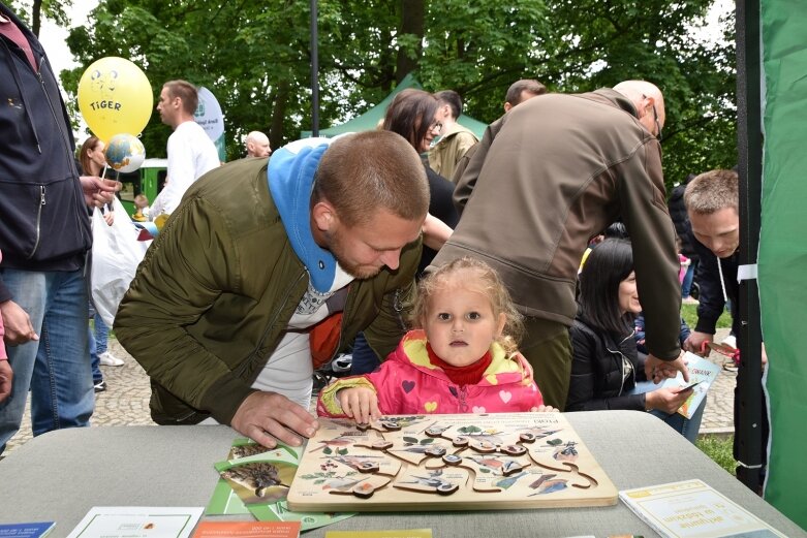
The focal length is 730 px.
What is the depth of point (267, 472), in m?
1.248
